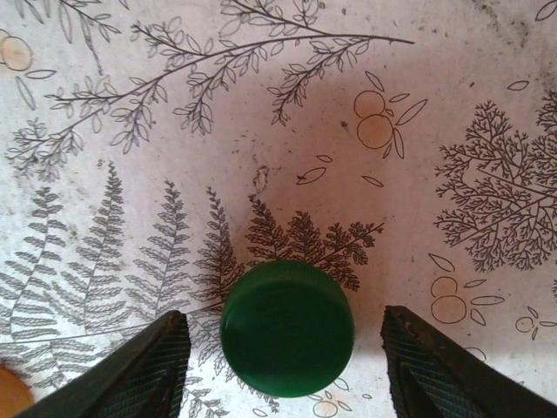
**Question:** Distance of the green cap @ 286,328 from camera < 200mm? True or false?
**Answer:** True.

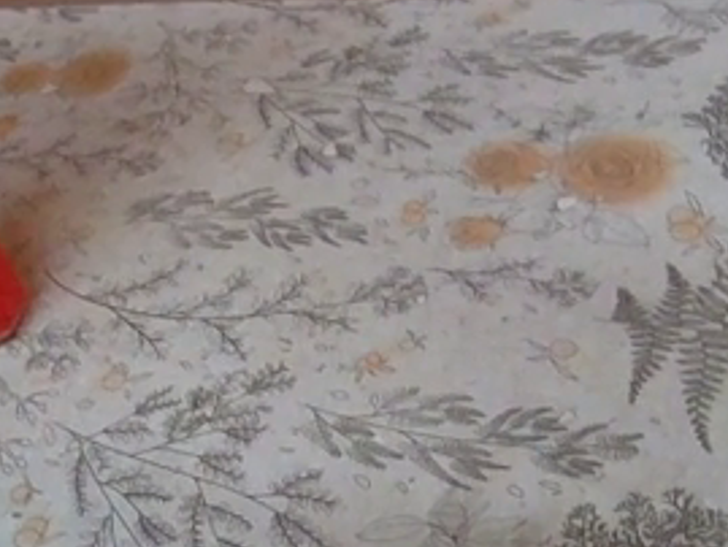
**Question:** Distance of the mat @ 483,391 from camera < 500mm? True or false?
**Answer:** True.

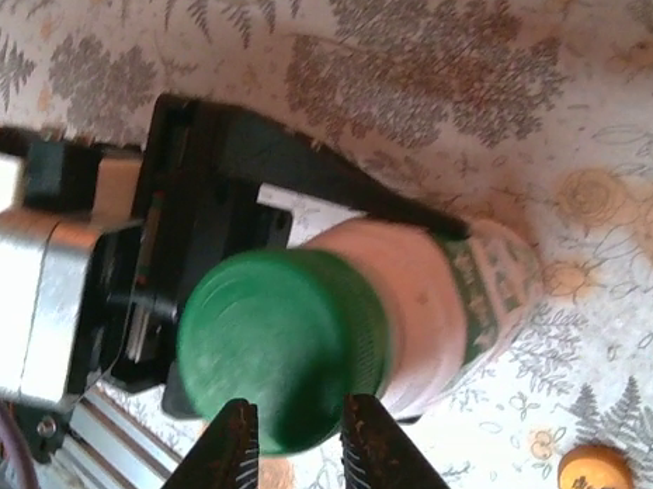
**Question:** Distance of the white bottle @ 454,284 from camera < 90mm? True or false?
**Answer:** False.

